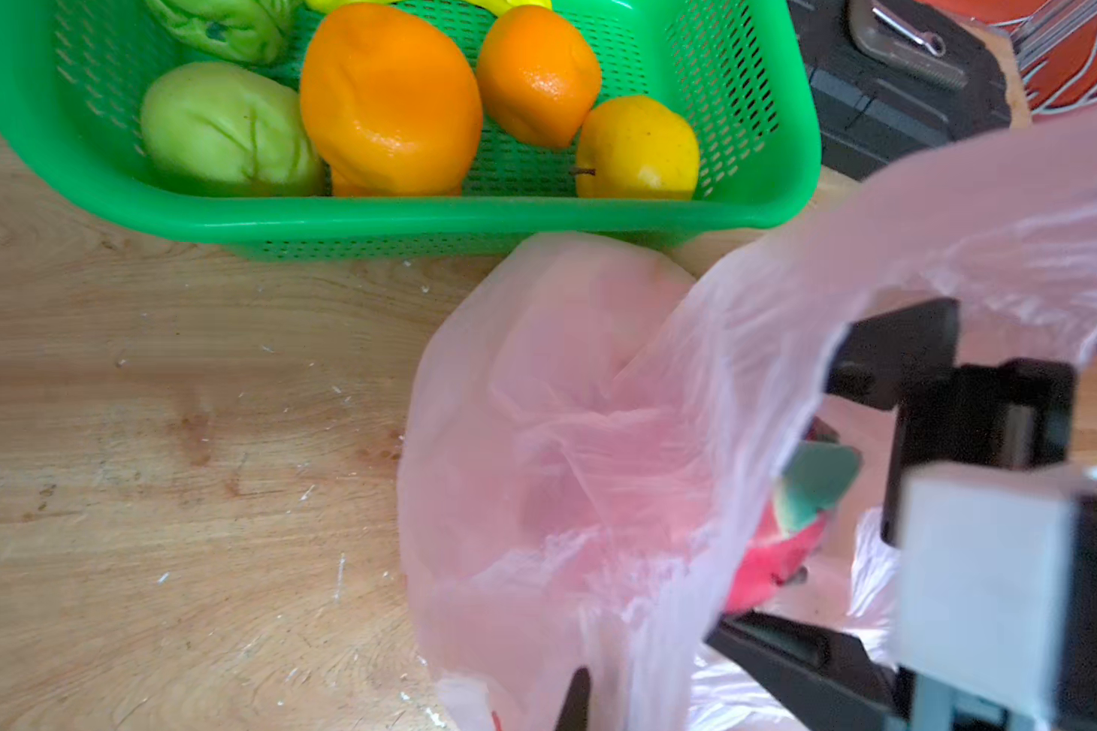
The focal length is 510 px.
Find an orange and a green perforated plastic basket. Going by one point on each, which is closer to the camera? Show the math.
Orange: at (390, 101), depth ≈ 20.9 cm
Green perforated plastic basket: at (690, 35), depth ≈ 37.3 cm
Comparison: 20.9 < 37.3
Closer: orange
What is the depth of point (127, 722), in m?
0.221
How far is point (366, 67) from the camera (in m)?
0.206
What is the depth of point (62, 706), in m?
0.216
